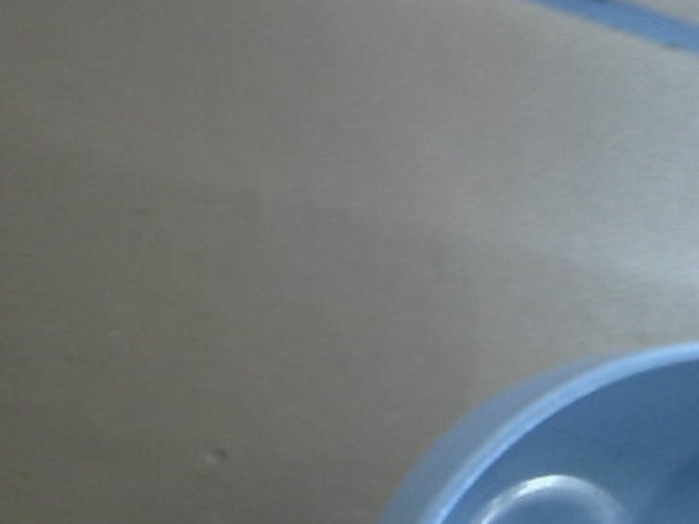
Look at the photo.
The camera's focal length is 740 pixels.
1. For this image, determine the depth of pixel 515,345. I need it in mm. Roughly is fine. Just the number.
249
2. From this vantage point, how far off is pixel 362,326, in mm? Roughly is fine. Just the number.
230
3. Is the distance from the camera to pixel 8,347 greater than the distance to pixel 426,261?
no
4. Depth estimate for pixel 290,299, please. I need it in mm. Roughly is fine. Just the number.
222
5. Kindly provide the distance between pixel 515,345 and pixel 8,347. I need it in mm. Roughly is fine. Just the number.
156
6. Depth of pixel 63,216 from the viewer, in mm? Roughly is fine. Just the number.
199
7. Say how far pixel 63,216 is from pixel 362,326. I need it in mm. Roughly is fine. Just the number.
94
